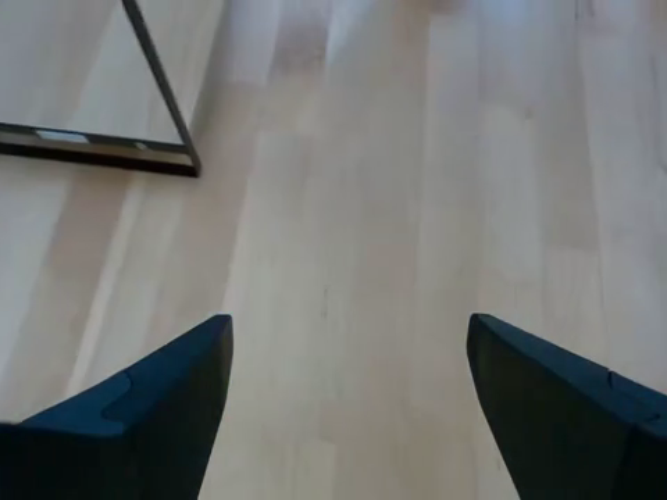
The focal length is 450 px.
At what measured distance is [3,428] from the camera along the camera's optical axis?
37 millimetres

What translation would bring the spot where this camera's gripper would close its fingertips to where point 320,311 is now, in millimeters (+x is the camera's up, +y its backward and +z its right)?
(-25, -217, -13)

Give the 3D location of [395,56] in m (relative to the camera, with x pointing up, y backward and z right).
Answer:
(0.177, -0.416, 0.055)

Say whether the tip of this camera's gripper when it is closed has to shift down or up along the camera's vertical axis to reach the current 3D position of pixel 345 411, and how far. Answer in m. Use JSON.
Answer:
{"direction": "down", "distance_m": 0.090}

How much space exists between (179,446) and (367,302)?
0.866 ft

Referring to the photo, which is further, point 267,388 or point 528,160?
point 528,160

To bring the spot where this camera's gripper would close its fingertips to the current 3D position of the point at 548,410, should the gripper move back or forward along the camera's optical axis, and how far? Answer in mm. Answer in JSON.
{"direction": "back", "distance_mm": 33}

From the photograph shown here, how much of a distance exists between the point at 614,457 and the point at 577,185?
367mm

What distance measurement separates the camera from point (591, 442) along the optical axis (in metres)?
0.067

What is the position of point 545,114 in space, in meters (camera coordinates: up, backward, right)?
(0.119, -0.405, 0.184)

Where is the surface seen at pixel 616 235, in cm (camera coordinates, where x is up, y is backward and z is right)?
(1.1, -36.9, 22.3)

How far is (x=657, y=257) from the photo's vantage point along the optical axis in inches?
14.37

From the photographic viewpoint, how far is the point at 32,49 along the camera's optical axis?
333 mm

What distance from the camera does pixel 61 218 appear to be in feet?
1.097

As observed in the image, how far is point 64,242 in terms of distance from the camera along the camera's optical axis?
328mm

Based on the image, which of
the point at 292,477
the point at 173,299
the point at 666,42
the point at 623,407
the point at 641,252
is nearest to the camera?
the point at 623,407

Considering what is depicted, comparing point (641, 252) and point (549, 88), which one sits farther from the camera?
point (549, 88)

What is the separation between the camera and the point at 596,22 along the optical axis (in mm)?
449

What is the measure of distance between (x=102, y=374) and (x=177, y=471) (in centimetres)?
26.7

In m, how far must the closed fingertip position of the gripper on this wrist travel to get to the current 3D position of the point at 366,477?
0.223

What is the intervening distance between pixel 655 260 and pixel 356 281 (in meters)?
0.235

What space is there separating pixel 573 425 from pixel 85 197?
0.364 metres

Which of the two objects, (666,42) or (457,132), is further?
(666,42)

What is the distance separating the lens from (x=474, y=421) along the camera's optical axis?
0.309 m

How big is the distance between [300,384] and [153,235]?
0.517 ft

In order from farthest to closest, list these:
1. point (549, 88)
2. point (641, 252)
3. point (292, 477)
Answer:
1. point (549, 88)
2. point (641, 252)
3. point (292, 477)

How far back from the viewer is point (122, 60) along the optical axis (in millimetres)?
337
